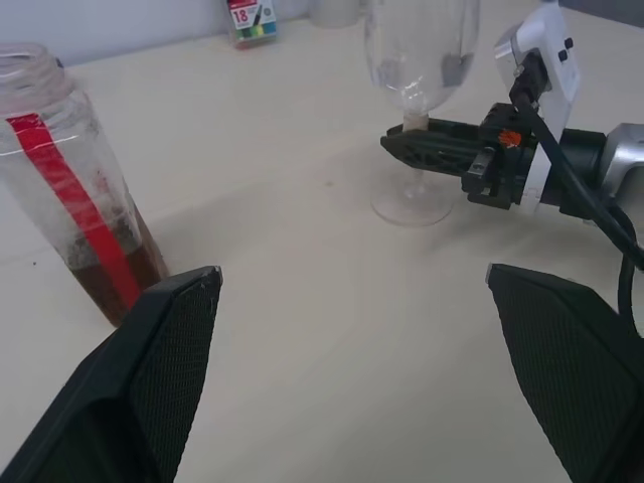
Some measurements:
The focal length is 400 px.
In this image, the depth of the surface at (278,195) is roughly 33.5 centimeters.
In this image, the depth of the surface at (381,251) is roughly 28.6 centimeters.
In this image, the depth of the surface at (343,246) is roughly 29.1 centimeters.
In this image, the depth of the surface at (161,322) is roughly 6.9 centimeters.
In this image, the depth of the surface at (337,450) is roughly 19.2 centimeters.
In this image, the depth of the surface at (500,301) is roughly 9.8 centimeters.
